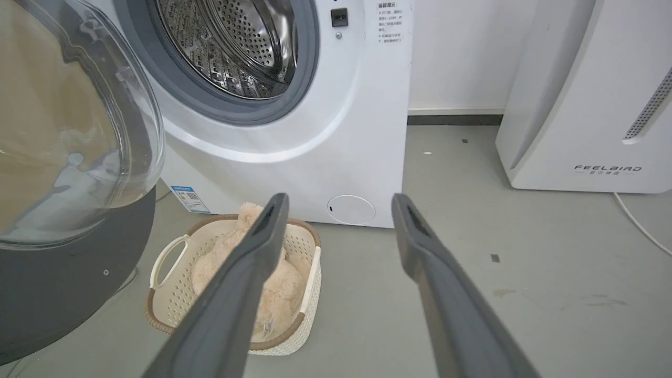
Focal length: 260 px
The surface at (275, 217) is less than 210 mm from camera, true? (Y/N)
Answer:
Y.
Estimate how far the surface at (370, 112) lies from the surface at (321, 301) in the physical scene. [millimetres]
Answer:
roughly 406 mm
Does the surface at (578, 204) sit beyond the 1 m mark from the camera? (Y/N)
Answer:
N.
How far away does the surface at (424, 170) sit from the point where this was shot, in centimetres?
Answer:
I'd estimate 81.1 cm.
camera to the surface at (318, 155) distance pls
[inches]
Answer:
I'd say 20.1 in.
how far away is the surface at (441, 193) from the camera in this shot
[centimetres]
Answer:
Close to 73.9 cm.
